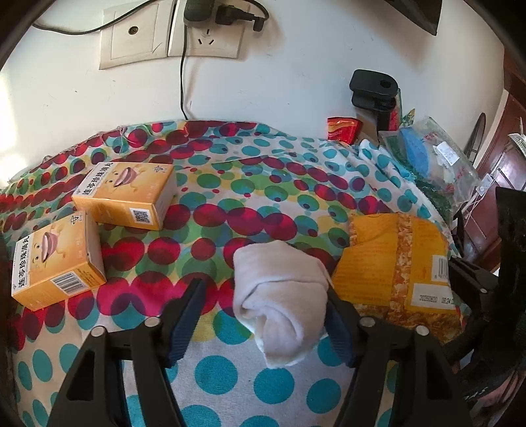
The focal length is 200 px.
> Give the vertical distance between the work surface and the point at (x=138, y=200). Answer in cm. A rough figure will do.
about 3 centimetres
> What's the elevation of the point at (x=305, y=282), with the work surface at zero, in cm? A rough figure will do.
about 4 centimetres
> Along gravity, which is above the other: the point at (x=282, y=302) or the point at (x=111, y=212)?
the point at (x=282, y=302)
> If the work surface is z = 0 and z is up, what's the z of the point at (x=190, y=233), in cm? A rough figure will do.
about 0 centimetres
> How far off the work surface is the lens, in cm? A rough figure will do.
about 12 centimetres
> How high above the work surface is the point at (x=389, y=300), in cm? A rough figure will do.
about 4 centimetres
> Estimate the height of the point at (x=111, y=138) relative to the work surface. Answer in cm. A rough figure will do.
about 2 centimetres
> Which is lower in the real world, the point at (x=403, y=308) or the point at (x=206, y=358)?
the point at (x=206, y=358)
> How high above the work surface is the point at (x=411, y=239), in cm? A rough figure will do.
about 6 centimetres
